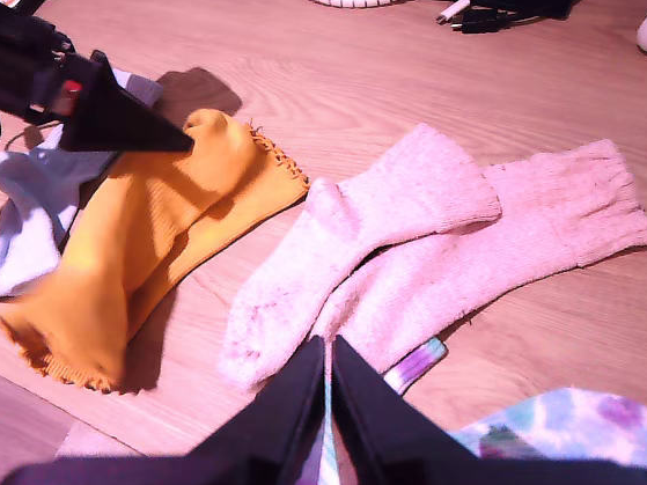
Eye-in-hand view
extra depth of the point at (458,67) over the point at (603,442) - 18 centimeters
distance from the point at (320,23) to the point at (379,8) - 6 centimeters
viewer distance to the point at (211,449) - 8 centimeters
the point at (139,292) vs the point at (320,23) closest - The point at (139,292)
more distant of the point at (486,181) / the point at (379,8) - The point at (379,8)
